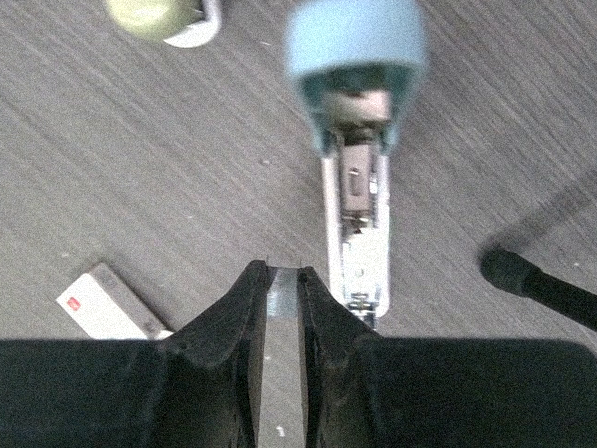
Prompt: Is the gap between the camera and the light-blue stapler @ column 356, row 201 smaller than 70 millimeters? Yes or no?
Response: no

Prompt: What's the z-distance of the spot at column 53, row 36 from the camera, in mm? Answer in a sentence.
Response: The depth is 191 millimeters.

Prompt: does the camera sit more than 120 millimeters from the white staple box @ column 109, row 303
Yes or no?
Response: yes

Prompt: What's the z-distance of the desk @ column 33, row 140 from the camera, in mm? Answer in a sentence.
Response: The camera is 212 millimeters from the desk @ column 33, row 140.

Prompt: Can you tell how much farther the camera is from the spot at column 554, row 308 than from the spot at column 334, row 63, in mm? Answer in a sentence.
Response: My estimate is 93 millimeters.

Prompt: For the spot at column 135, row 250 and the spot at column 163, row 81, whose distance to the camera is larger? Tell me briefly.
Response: Probably the spot at column 135, row 250.

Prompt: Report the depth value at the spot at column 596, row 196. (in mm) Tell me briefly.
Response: About 190 millimeters from the camera.

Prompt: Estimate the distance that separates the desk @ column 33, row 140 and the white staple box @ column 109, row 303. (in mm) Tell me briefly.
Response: Looks like 97 millimeters.

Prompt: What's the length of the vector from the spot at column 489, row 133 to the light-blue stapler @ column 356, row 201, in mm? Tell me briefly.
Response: Looks like 74 millimeters.

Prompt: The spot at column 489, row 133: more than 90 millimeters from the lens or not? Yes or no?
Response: yes

